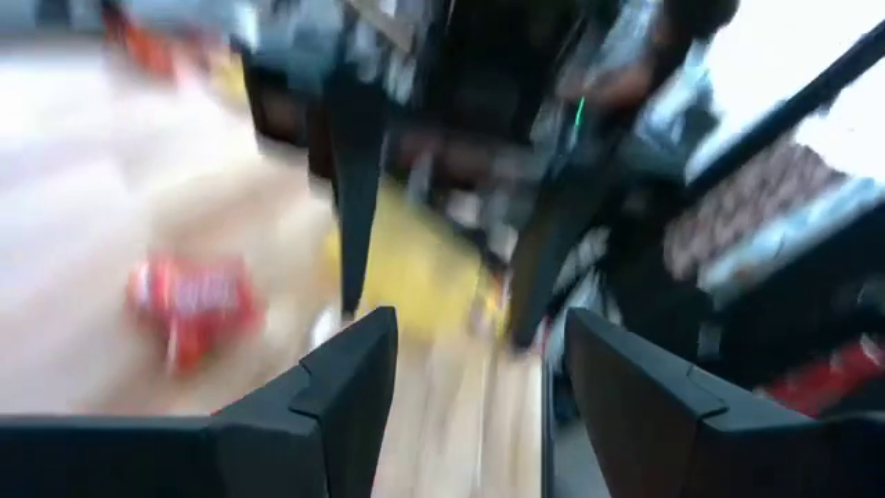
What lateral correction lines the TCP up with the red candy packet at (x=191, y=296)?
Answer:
It comes to 22 centimeters left.
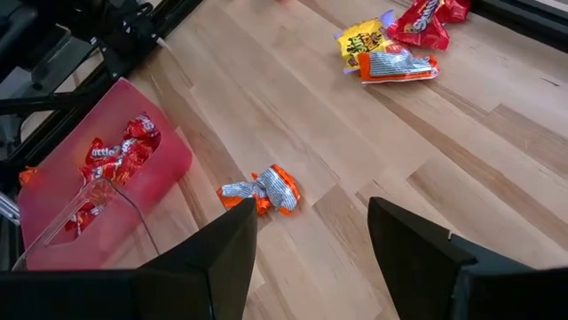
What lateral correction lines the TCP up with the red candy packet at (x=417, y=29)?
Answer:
It comes to 13 centimeters right.
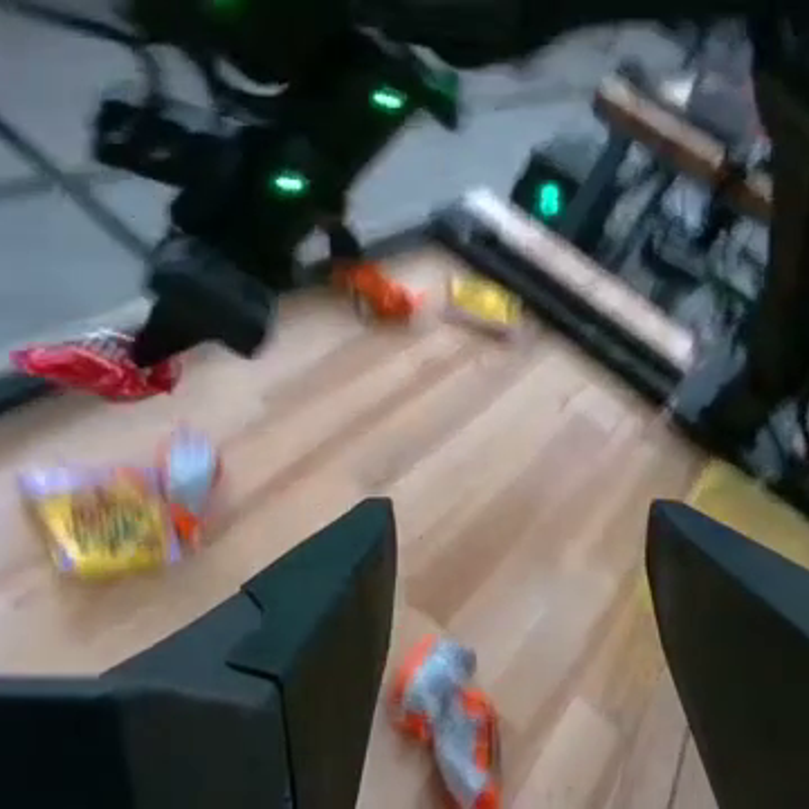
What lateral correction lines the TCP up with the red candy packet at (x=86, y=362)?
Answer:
It comes to 21 centimeters left.
